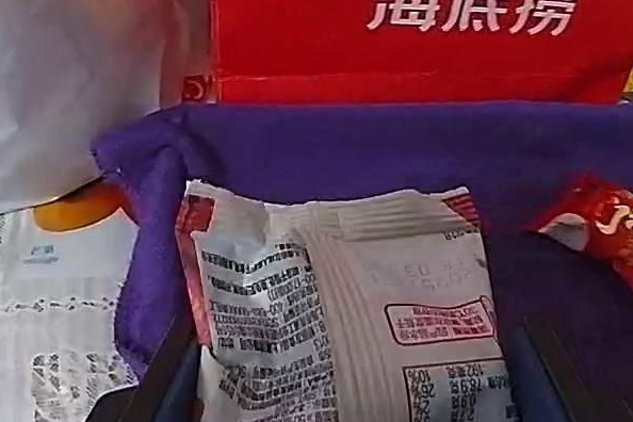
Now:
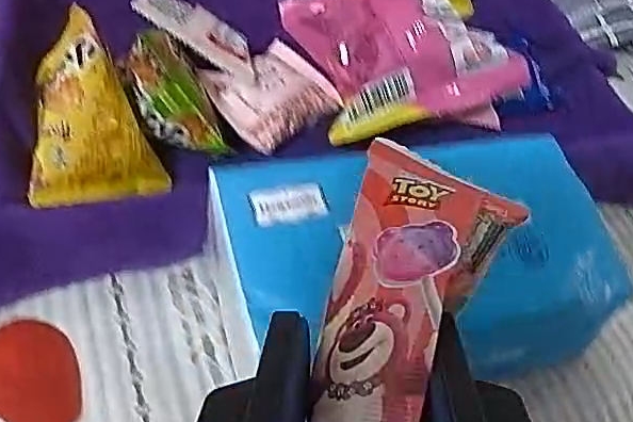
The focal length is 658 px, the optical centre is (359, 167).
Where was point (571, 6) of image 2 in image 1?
out of view
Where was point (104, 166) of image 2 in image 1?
out of view
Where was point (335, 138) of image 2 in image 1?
out of view
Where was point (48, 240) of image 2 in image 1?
out of view
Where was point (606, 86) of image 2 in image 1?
out of view
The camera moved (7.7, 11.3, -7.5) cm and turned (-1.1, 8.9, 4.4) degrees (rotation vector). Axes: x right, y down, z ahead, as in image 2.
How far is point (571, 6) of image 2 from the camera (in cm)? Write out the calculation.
In image 1: out of view, so can't triangulate
Depth ≈ 42.4 cm
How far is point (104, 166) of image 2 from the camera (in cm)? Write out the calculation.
In image 1: out of view, so can't triangulate
Depth ≈ 26.1 cm
